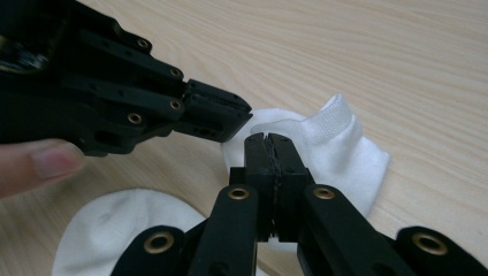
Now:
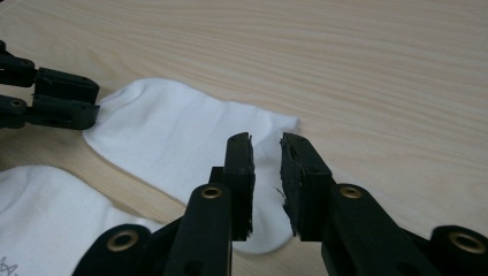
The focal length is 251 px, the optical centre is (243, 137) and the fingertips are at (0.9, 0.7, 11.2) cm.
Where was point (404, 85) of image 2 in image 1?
out of view
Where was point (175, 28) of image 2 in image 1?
[290, 45]
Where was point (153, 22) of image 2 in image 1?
[263, 34]
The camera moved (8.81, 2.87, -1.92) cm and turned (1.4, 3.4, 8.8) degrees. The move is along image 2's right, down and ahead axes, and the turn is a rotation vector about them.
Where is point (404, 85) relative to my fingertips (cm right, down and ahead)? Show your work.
Match in image 1: out of view, so can't triangulate
Depth by eye ≈ 18.2 cm
Right of the camera = (x − centre x) × depth ÷ focal length = (404 − 243) × 18.2 ÷ 251 = 11.7 cm
Down from the camera = (y − centre y) × depth ÷ focal length = (85 − 137) × 18.2 ÷ 251 = -3.8 cm
From the fingertips = (right, down, depth) − fingertips = (11.7, -3.8, 18.2) − (0.9, 0.7, 11.2) = (10.8, -4.5, 7.0) cm
Between the fingers? no
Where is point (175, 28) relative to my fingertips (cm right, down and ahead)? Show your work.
Match in image 1: (290, 45)
Lens distortion: small
Without the rotation = (290, 45) rotated by (-1.4, -3.4, -8.8) degrees = (261, 48)
Disparity in x = 261 − 175 = 86 px
Pixels from centre = 261 − 243 = 18 px
Depth = (focal length × move right − pixels from centre × move ahead) ÷ disparity = (251 × 8.81 − 18 × (-1.92)) ÷ 86 = (2211.31 − (-34.56)) ÷ 86 = 2245.87 ÷ 86 = 26.1 cm
Right of the camera = (x − centre x) × depth ÷ focal length = (175 − 243) × 26.1 ÷ 251 = -7.1 cm
Down from the camera = (y − centre y) × depth ÷ focal length = (28 − 137) × 26.1 ÷ 251 = -11.3 cm
From the fingertips = (right, down, depth) − fingertips = (-7.1, -11.3, 26.1) − (0.9, 0.7, 11.2) = (-8.0, -12.0, 14.9) cm
Between the fingers? no
